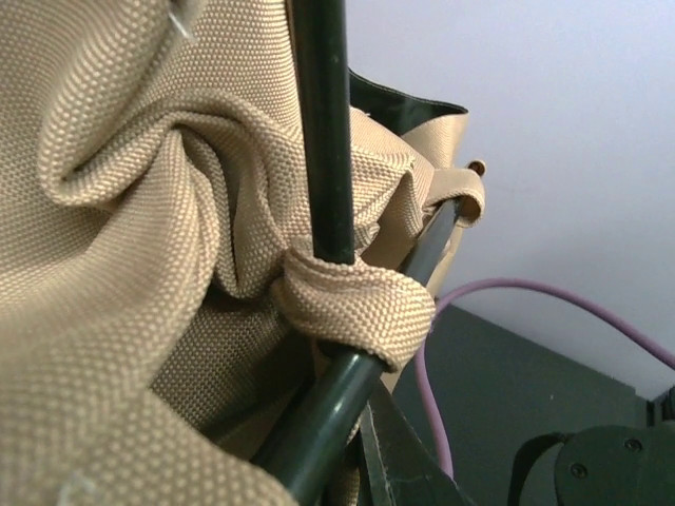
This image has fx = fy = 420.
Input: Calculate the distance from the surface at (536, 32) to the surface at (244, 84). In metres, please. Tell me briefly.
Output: The distance of the surface at (536, 32) from the surface at (244, 84) is about 0.615 metres.
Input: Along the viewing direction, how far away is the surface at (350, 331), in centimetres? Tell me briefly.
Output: The surface at (350, 331) has a depth from the camera of 7.4 centimetres.
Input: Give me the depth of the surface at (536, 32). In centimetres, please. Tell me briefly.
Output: Along the camera's viewing axis, the surface at (536, 32) is 56.5 centimetres out.
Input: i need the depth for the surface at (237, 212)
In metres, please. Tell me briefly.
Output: The z-distance from the camera to the surface at (237, 212) is 0.095 metres.
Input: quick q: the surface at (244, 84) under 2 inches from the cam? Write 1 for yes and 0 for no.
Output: 0
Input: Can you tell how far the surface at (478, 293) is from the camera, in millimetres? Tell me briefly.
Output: Seen from the camera, the surface at (478, 293) lies at a depth of 709 millimetres.
